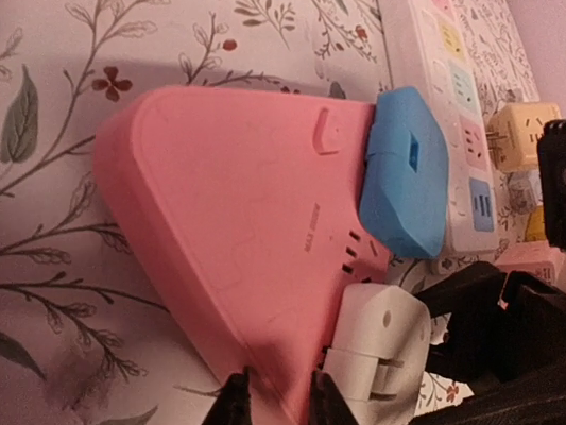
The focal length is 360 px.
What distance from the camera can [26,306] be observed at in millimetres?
91

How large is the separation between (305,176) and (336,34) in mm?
129

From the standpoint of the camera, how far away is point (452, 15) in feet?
0.80

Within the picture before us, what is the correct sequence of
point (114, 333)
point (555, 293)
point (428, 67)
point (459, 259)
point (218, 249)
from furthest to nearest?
point (459, 259) → point (428, 67) → point (555, 293) → point (114, 333) → point (218, 249)

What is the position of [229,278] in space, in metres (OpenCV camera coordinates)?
(-0.013, 0.016, 0.087)

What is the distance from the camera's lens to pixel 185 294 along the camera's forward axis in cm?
8.9

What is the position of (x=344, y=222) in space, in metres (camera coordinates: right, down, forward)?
(0.021, 0.003, 0.121)

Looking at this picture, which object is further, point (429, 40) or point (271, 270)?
point (429, 40)

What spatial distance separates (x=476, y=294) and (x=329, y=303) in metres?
0.09

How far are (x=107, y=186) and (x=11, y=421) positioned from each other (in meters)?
0.09

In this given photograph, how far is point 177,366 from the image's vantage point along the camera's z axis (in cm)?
11.8

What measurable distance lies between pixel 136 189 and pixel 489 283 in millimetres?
163

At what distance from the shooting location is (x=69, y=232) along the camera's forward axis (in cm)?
10.3

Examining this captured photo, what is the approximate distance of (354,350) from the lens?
104mm

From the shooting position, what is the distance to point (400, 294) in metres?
0.12

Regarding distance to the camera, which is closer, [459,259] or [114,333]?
[114,333]

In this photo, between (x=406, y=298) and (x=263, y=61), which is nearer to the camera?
(x=406, y=298)

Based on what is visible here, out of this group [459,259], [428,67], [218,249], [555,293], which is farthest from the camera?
[459,259]

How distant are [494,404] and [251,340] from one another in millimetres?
76

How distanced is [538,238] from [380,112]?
0.33 metres

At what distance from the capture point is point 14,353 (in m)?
0.09

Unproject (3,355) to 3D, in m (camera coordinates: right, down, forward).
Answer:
(-0.087, 0.045, 0.084)

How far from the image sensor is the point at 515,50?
1.589 feet
